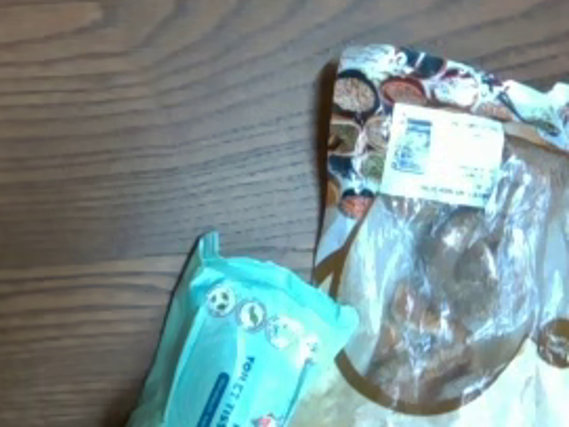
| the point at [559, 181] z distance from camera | 13 in |
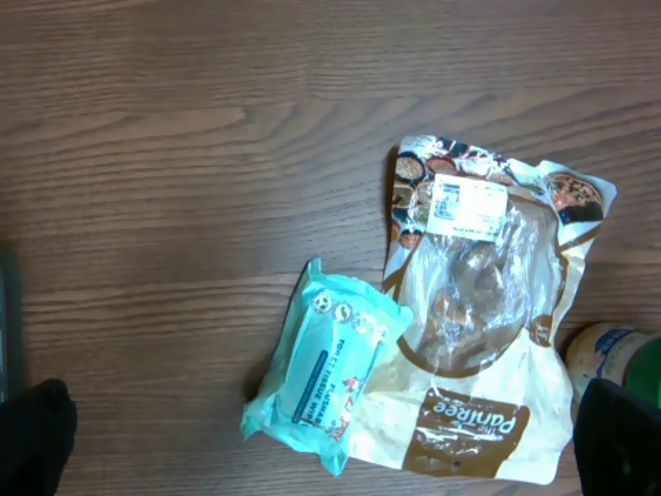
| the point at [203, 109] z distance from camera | 13 in |
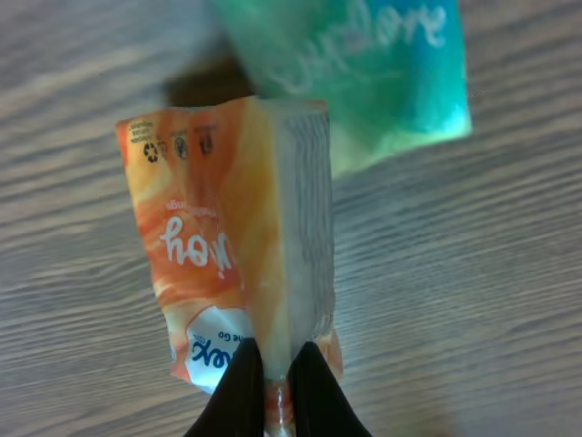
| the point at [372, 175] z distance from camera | 5 in |
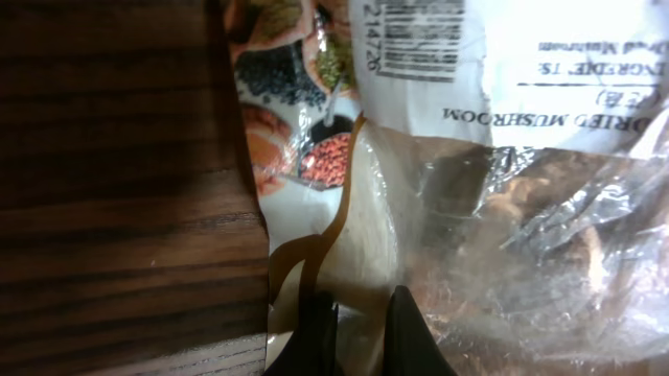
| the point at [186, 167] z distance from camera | 3 in |
